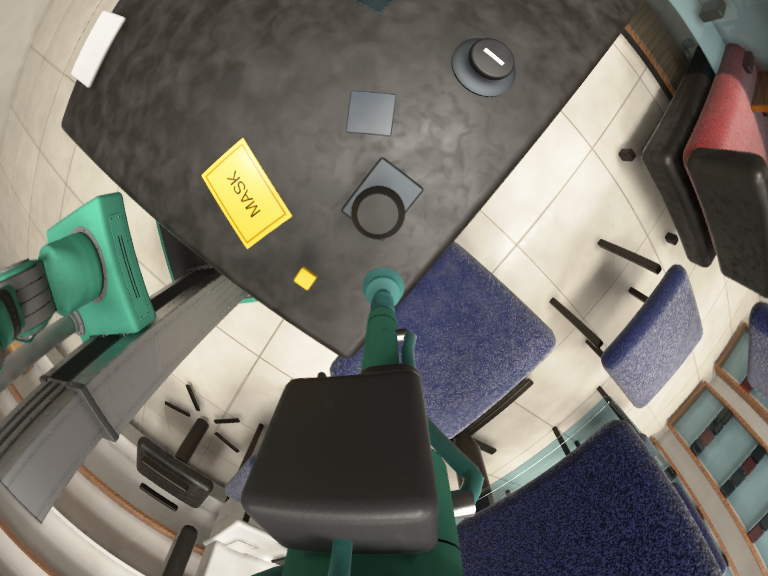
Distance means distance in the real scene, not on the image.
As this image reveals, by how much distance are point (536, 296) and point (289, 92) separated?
128.5 cm

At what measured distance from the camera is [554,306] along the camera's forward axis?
120.0 cm

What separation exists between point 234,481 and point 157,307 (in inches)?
37.59

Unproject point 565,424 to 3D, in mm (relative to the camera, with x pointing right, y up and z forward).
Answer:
(1234, -928, 1590)

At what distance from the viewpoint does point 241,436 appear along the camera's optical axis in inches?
65.15

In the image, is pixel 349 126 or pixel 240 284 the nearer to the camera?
pixel 349 126

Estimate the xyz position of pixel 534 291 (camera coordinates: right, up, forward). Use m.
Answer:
(0.695, -0.016, 1.239)

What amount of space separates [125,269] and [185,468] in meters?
1.25

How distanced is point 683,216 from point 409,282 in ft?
4.37

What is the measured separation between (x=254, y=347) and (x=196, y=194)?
3.783ft

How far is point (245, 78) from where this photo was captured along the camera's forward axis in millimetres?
313

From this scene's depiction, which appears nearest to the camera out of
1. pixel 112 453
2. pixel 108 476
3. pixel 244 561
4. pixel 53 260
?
pixel 53 260

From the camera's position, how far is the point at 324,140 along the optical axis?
1.153 feet

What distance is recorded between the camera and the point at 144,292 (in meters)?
0.49

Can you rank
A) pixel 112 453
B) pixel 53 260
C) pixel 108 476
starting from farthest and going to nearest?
1. pixel 112 453
2. pixel 108 476
3. pixel 53 260

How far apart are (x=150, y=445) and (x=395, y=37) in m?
1.81

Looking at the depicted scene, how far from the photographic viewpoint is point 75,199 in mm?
1056

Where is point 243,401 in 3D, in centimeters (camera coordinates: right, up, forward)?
(-83.3, -67.3, 152.3)

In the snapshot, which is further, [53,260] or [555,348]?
[555,348]

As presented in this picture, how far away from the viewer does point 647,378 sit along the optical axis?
2.538ft

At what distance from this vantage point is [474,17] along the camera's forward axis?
27.6 cm

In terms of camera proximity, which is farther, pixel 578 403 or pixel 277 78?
pixel 578 403

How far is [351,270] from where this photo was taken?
1.372 ft
